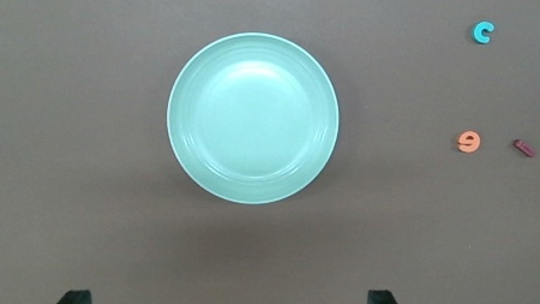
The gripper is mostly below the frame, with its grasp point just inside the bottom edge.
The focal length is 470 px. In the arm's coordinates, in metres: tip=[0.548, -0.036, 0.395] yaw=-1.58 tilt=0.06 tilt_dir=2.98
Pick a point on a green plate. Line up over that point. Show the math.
Green plate: at (252, 115)
Spot straight below the gripper: (254, 129)
Gap right in the image ≈ -0.003 m
Gap up in the image ≈ 0.015 m
Image right, in the arm's axes = (cos(yaw), sin(yaw)) = (cos(-1.58), sin(-1.58)) = (-0.009, -1.000)
Image up, in the arm's axes = (-sin(yaw), cos(yaw)) = (1.000, -0.009)
Move = gap right × image right + gap up × image up = -0.003 × (-0.009, -1.000) + 0.015 × (1.000, -0.009) = (0.015, 0.003) m
Goal = tip + move = (0.548, -0.036) + (0.015, 0.003) = (0.563, -0.033) m
Length of the move = √(0.015² + 0.003²) = 0.015 m
Lined up before moving (within 0.02 m)? 0.015 < 0.02, so yes
